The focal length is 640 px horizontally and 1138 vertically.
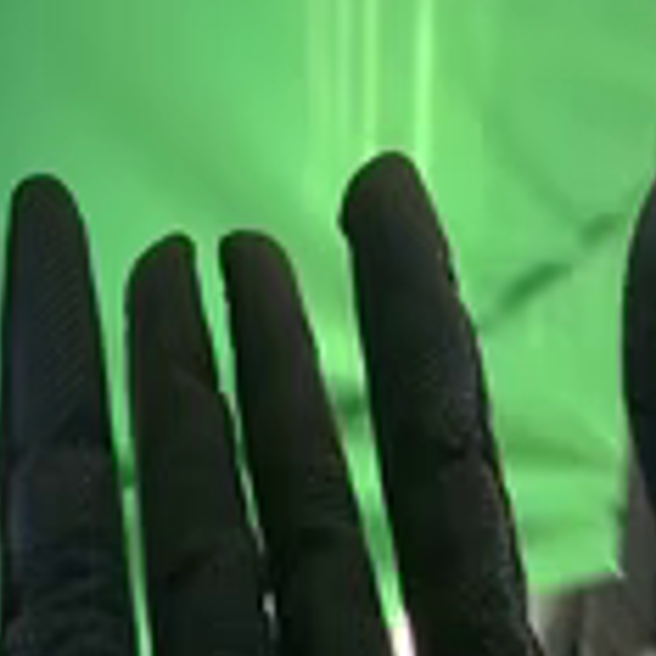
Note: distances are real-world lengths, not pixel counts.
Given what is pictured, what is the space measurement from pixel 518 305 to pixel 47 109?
3.149 ft

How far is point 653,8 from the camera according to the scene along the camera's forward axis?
50.36 inches

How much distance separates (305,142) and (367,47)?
0.503 feet

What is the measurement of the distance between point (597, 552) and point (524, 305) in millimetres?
394

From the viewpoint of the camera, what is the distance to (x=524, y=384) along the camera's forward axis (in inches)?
54.56

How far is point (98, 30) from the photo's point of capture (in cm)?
113.1

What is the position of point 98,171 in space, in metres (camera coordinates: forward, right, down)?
(1.170, -0.430, -0.165)

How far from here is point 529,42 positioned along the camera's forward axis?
125.1 centimetres

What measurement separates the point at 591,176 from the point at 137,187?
3.014ft

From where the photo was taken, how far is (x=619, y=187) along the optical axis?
1.352 meters

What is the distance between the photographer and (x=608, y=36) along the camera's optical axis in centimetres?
127.6

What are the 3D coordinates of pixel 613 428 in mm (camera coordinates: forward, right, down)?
(1445, 644, 129)

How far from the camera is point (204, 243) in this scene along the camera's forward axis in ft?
4.002

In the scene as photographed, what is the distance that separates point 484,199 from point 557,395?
12.40 inches

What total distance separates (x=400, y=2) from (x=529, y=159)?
1.075ft

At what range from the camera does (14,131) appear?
1.135 m

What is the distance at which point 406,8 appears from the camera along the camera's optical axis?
3.934ft

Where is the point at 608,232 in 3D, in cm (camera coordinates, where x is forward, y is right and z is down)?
(136.7, 59.6, -11.4)
